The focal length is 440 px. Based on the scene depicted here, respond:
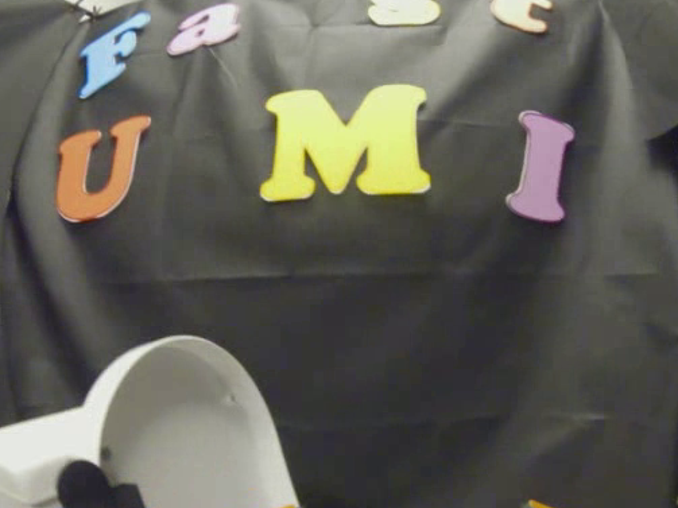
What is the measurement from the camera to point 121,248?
3.645 ft

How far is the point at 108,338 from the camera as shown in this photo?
1098 millimetres

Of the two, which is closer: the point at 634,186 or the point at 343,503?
the point at 634,186

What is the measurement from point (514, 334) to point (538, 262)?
0.21m

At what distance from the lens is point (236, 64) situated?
43.44 inches

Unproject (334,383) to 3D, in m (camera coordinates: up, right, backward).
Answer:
(-0.360, -0.016, -1.023)

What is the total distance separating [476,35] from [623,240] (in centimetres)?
74.3

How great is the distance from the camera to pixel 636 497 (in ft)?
2.38

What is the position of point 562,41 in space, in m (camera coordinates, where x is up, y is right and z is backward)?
(0.753, 0.572, -0.982)

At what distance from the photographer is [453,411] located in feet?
3.19

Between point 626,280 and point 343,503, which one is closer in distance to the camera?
point 626,280

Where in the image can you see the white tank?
[19,465]

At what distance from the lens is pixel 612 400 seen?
0.83m

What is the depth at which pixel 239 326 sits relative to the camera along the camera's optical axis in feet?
3.48

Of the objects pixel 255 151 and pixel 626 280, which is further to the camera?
pixel 255 151

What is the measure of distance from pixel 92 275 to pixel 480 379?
3.678 ft

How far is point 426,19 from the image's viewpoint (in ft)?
3.42

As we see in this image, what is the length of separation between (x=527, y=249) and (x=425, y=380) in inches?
17.42
